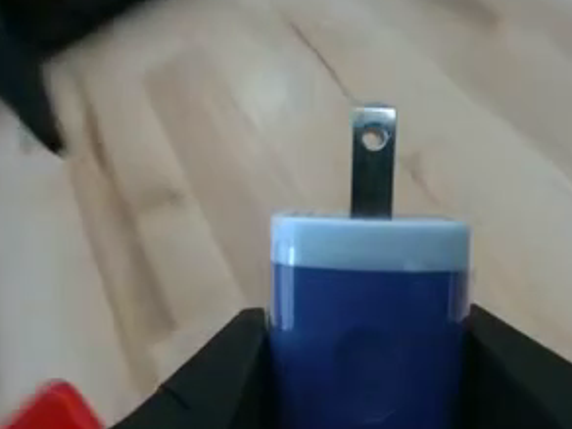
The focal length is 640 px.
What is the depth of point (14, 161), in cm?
38.3
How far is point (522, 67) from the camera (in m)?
0.285
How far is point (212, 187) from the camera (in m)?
0.307
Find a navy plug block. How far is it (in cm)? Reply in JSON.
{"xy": [369, 341], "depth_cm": 8.1}
